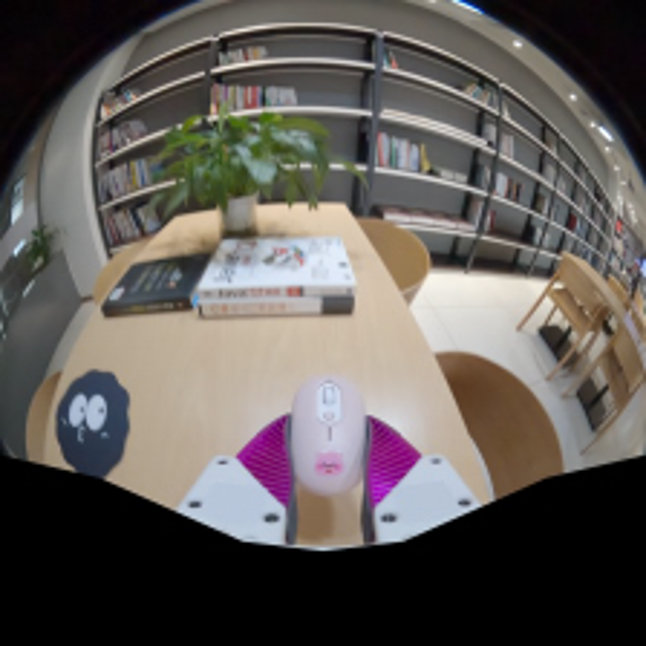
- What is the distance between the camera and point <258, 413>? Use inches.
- Around 11.3 inches.
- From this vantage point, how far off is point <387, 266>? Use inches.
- Maybe 33.3 inches.
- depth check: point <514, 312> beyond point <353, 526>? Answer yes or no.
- yes
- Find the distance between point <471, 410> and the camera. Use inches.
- About 16.4 inches from the camera.
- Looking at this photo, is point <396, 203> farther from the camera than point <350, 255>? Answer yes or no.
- yes
